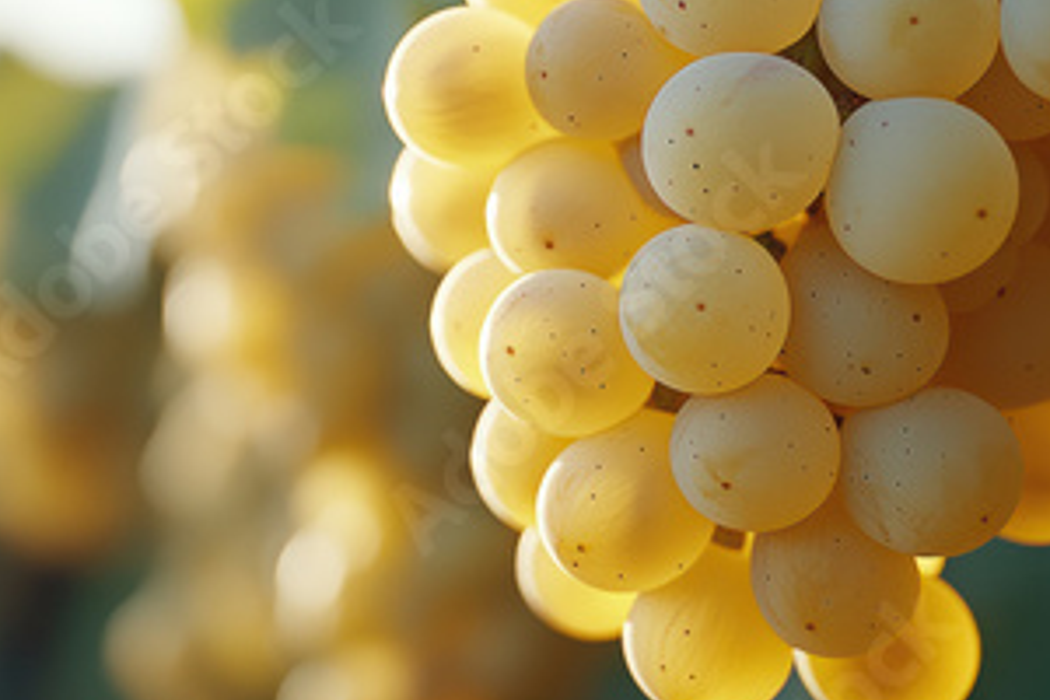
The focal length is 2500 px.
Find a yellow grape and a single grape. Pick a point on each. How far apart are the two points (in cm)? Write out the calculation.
Yellow grape: at (922, 190), depth: about 22.7 cm
Single grape: at (740, 141), depth: about 22.8 cm
Offset across the image: about 1.7 cm
Depth offset = 22.8 - 22.7 = 0.1 cm
Straight-line distance = sqrt(offset across the image^2 + depth offset^2) = sqrt(1.7^2 + 0.1^2) = 1.7 cm
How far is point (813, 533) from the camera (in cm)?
24.6
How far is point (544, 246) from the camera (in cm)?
24.7
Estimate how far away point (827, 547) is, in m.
0.244
